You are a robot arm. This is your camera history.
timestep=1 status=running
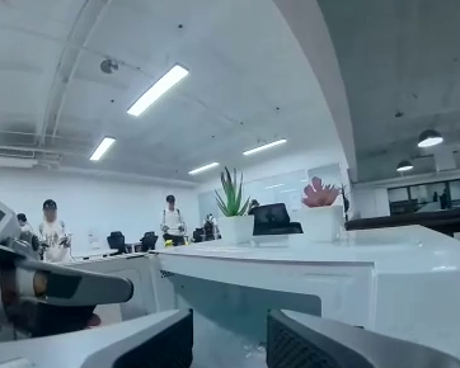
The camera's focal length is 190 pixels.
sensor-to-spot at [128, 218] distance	5.1 m
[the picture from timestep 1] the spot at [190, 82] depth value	3.1 m
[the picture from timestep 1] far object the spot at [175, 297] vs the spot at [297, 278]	The spot at [175, 297]
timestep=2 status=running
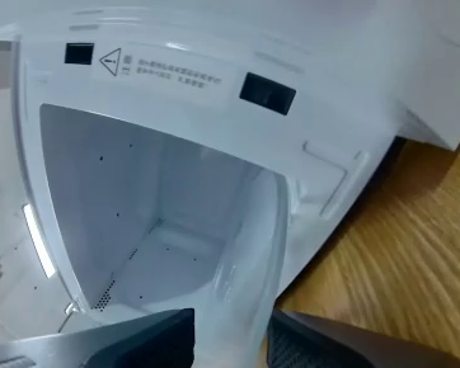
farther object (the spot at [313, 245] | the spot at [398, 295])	The spot at [313, 245]
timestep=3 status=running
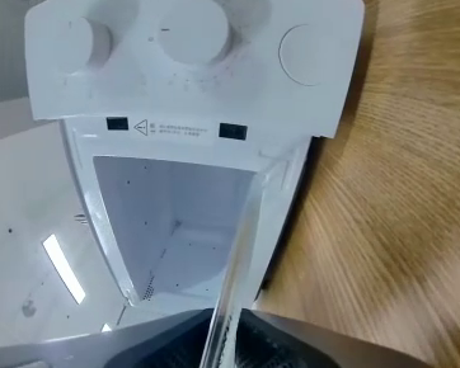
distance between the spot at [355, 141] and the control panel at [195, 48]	0.1 m
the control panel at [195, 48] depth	0.1 m
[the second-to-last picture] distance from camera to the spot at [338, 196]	0.1 m
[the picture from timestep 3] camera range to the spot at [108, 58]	0.1 m
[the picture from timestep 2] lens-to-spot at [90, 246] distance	0.2 m
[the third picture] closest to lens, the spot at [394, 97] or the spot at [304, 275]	The spot at [394, 97]
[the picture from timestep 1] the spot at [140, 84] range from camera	2.9 m
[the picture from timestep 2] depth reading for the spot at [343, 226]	0.1 m
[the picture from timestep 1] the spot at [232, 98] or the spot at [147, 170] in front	The spot at [232, 98]
